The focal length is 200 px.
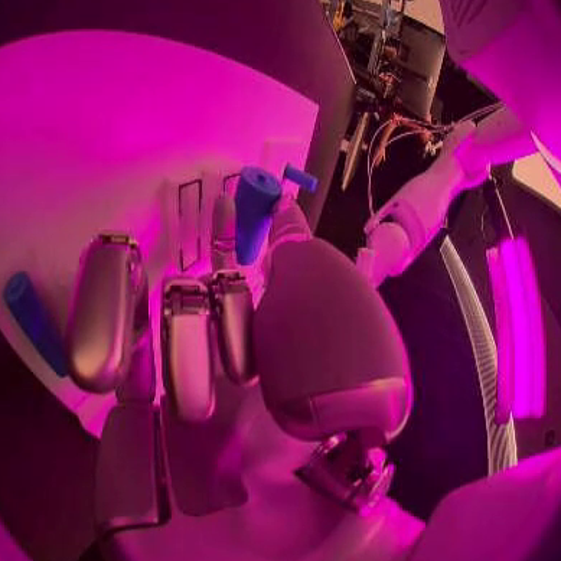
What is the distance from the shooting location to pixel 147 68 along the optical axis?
0.055 meters

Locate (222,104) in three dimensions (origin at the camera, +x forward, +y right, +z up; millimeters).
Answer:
(109, -39, 98)

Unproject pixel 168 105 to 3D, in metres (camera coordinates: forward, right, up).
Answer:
(0.076, -0.060, 0.075)

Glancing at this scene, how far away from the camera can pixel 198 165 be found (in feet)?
0.377

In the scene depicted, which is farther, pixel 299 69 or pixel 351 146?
pixel 351 146

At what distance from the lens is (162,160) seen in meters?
0.089

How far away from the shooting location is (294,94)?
18.7 cm

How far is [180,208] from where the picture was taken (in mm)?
105

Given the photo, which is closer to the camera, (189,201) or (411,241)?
(189,201)

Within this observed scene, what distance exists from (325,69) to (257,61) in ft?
0.658

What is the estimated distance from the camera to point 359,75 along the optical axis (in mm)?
426

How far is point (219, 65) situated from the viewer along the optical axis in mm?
90

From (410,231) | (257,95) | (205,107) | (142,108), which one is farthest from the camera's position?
(410,231)

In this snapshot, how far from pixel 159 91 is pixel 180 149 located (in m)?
0.033

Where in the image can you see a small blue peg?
[257, 209]

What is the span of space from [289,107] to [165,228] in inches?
6.97

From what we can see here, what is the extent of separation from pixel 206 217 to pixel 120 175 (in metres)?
0.065

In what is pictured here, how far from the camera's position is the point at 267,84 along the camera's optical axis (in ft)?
0.455
